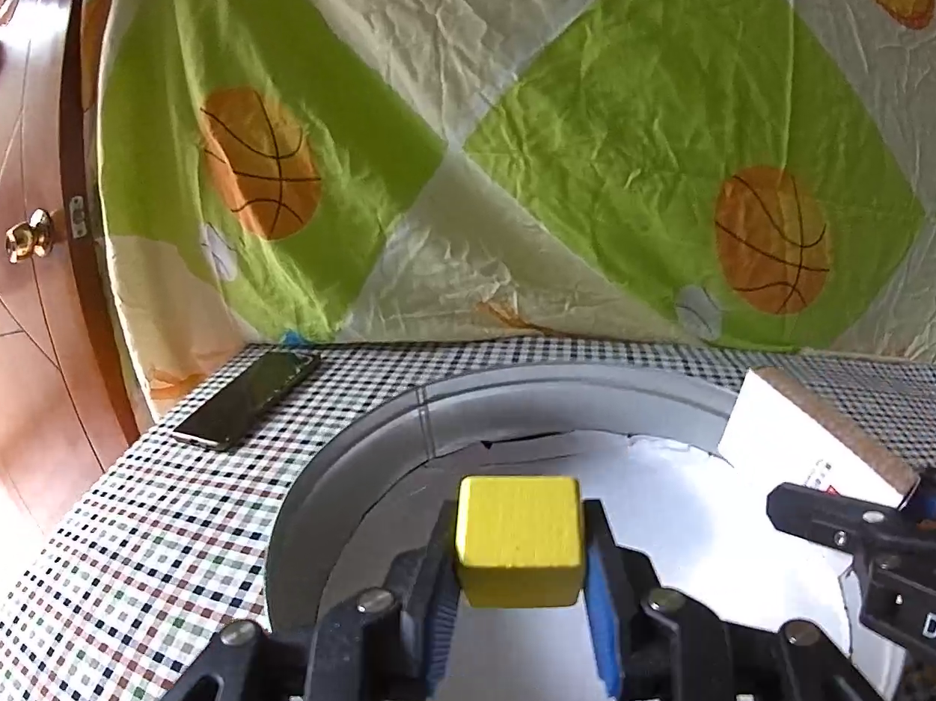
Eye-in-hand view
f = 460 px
Which way should I push the yellow toy brick @ 518,533 to get it farther from the dark phone: right or left, from the camera's view?

right

Which side should I shove the dark phone from, left or right, so it slides out of the frame across the more distant side edge?

left

Scanning the photo bottom row first and moving up, which gets encountered later, the yellow toy brick @ 518,533 or the dark phone?

the dark phone

In the OpenGL convention, where the camera looks down the negative z axis, which object has the more negative z value, the yellow toy brick @ 518,533 or the dark phone?

the dark phone

Suppose the dark phone and the yellow toy brick @ 518,533 traded spots. Would the dark phone then be farther from the camera than the yellow toy brick @ 518,533?

no

If you cropped rows off the bottom of the photo one at a time, which of the yellow toy brick @ 518,533 or the dark phone would disappear first?

the yellow toy brick

